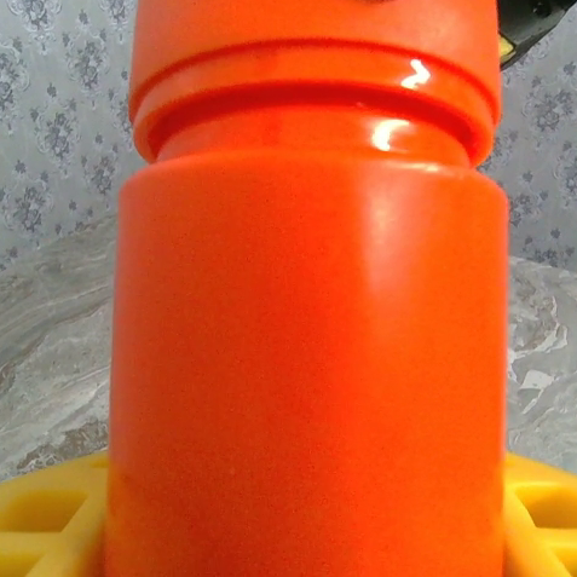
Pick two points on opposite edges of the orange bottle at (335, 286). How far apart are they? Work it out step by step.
Actual size ≈ 4.6 cm
Edges: (116, 286), (506, 286)
Size in pixels = 506 - 116 = 390 px
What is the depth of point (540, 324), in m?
0.47
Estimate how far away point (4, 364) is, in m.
0.36
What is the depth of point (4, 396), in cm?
34.0
